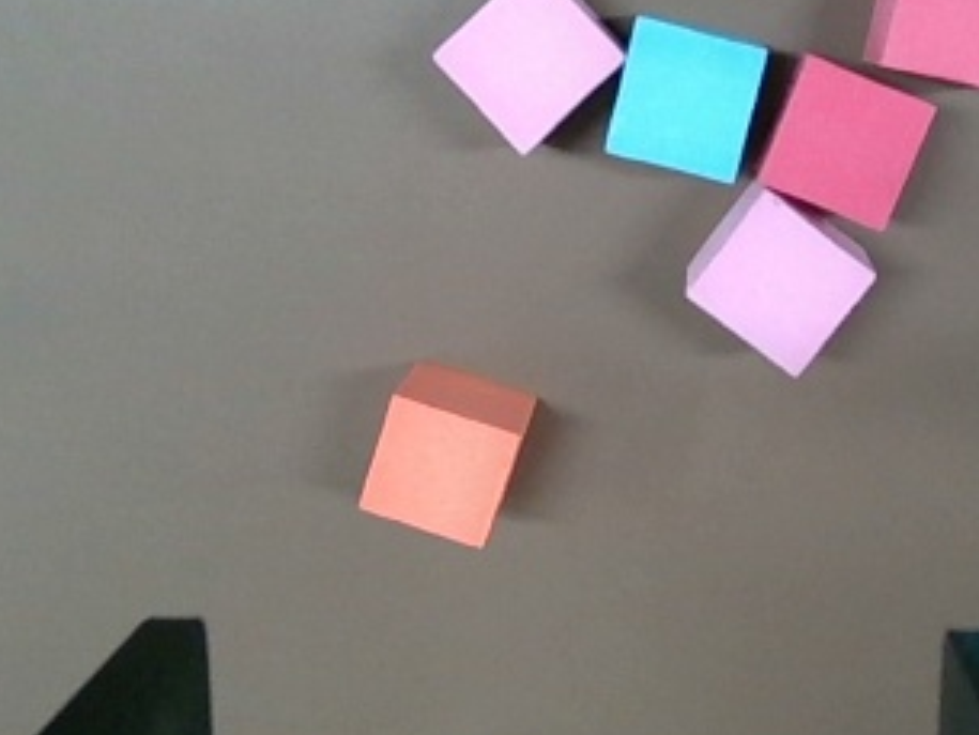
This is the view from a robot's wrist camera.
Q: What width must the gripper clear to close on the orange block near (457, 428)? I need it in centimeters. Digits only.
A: 6.1
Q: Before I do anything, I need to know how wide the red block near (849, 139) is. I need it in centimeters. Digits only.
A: 6.2
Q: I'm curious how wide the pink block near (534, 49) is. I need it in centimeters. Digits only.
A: 6.4
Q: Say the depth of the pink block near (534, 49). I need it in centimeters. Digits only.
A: 54.0
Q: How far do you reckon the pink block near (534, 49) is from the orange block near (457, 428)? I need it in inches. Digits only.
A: 7.0
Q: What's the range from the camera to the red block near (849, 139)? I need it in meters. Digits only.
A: 0.543
